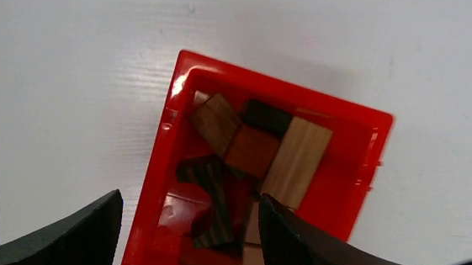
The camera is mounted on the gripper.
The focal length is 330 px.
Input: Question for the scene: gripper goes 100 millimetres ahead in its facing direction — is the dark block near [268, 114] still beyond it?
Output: Nope.
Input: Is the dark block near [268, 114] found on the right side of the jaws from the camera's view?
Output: Yep.
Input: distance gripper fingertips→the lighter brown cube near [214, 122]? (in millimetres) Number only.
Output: 96
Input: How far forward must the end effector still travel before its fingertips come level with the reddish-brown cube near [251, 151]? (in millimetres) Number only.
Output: 66
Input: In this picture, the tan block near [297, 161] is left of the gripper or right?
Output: right
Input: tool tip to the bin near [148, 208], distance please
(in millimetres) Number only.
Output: 43
